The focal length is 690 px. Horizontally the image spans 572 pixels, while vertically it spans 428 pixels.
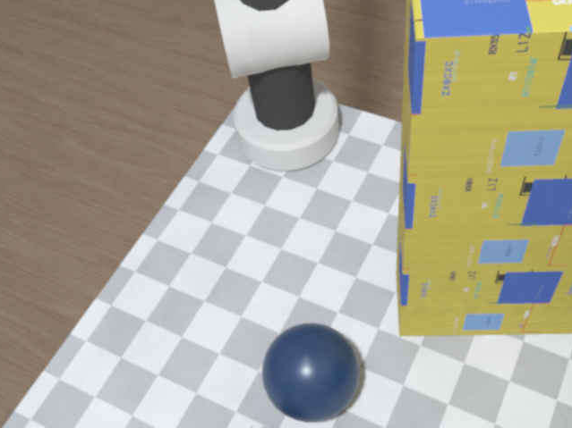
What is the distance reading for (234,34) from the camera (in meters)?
0.503

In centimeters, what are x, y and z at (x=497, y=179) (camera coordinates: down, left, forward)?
(-1.8, -10.9, 35.3)

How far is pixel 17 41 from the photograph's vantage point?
185.7 centimetres

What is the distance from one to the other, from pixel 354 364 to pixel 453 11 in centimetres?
25.3

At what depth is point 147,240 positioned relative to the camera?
23.28 inches

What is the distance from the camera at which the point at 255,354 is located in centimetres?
52.1

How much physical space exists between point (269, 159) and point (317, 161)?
43 mm

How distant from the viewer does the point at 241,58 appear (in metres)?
0.514

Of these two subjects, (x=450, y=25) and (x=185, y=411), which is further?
(x=185, y=411)

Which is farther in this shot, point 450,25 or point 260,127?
point 260,127

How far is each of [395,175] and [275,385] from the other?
234 millimetres

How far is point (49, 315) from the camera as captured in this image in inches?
53.81

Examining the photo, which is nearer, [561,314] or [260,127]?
[561,314]

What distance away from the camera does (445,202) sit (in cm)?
37.2

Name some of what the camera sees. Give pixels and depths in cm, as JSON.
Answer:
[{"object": "ball", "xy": [311, 373], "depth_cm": 44.0}]

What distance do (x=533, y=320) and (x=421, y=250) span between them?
13.0 centimetres

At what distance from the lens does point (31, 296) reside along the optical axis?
1.397 m

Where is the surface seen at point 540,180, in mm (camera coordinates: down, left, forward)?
(-18, -132, 352)
